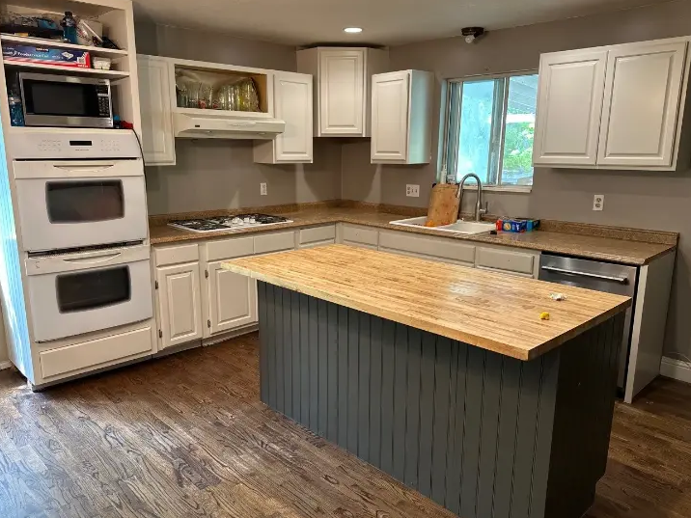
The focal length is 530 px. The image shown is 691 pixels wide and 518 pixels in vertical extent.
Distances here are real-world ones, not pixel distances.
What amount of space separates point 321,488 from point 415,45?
144 inches

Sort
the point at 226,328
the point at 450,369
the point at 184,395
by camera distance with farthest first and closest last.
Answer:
the point at 226,328, the point at 184,395, the point at 450,369

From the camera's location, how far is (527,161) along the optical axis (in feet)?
13.4

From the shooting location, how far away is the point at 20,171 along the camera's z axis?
284cm

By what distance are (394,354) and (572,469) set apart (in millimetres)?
800

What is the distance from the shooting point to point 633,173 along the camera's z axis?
3.49 metres

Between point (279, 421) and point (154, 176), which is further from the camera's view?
point (154, 176)

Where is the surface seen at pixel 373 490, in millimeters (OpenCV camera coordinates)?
(124, 1008, 2302)

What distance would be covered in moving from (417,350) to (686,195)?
226cm

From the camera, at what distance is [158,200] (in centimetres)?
407

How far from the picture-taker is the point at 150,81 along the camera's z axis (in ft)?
11.8

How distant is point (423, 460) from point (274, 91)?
3.11 metres

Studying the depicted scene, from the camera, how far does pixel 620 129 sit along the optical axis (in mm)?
3198

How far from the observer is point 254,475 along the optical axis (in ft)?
7.86

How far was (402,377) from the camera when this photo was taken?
7.41 feet

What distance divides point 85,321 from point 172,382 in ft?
2.12

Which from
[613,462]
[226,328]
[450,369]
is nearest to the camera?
[450,369]

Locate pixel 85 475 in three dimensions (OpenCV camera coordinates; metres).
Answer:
(-1.18, 0.98, 2.39)

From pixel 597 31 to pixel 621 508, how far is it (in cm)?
289

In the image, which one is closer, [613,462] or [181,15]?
[613,462]

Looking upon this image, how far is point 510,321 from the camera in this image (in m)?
1.82

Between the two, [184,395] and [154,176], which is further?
[154,176]

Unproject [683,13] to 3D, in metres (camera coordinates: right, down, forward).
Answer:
(2.00, -1.44, 3.21)
